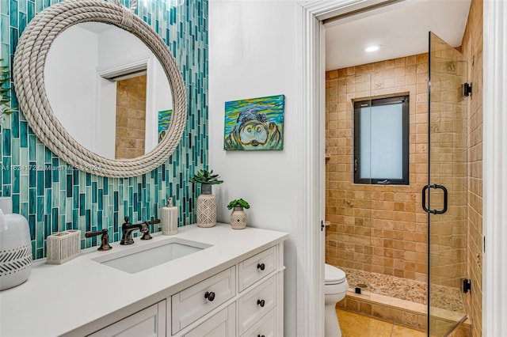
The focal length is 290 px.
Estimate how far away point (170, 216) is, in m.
1.57
